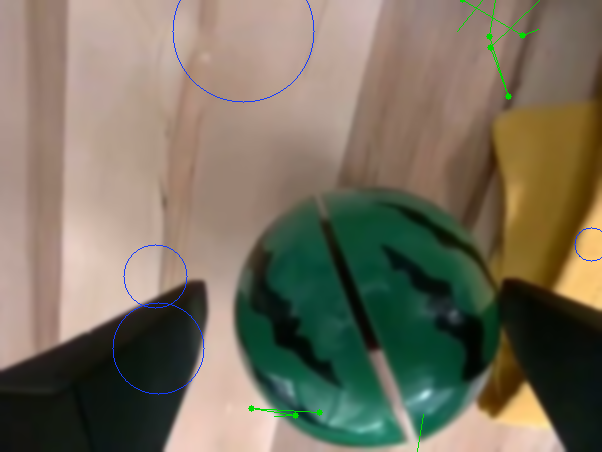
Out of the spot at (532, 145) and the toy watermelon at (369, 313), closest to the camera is the toy watermelon at (369, 313).
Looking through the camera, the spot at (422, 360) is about 74 mm away.
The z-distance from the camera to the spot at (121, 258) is 136 mm.
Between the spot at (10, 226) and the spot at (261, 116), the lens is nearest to the spot at (261, 116).
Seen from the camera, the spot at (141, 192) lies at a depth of 128 mm.
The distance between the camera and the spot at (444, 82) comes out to 108 mm.
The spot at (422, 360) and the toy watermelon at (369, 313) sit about 13 mm from each other.
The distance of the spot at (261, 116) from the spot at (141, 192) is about 45 mm.
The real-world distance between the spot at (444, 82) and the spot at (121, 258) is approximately 113 mm.
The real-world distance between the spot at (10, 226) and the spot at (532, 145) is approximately 163 mm.
